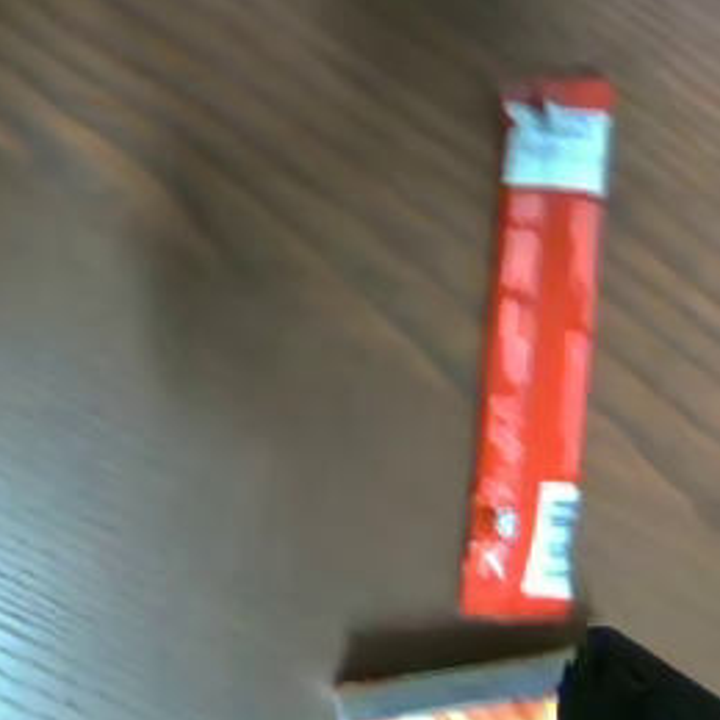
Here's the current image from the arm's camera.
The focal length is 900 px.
Input: The red stick packet at column 560, row 106 is how far from the camera?
Output: Looking through the camera, the red stick packet at column 560, row 106 is about 26.0 centimeters away.
Input: Could you tell me the width of the red stick packet at column 560, row 106?
Output: The red stick packet at column 560, row 106 is approximately 2.8 centimeters in width.
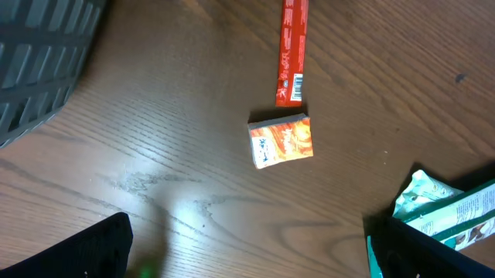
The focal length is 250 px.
Input: The slim red snack stick at column 295, row 16 is how far from the camera?
Output: Looking through the camera, the slim red snack stick at column 295, row 16 is about 28.2 centimeters away.
Input: Could you tell me the width of the small orange box?
Output: The small orange box is approximately 5.2 centimeters in width.
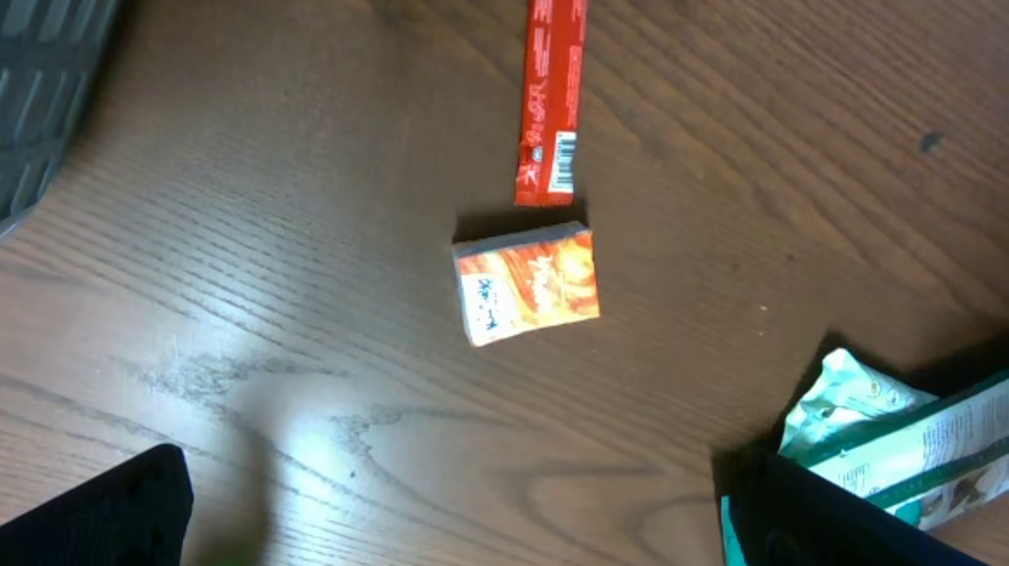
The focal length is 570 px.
Input: The small orange box is how far from the camera?
Output: Looking through the camera, the small orange box is about 29.5 centimeters away.
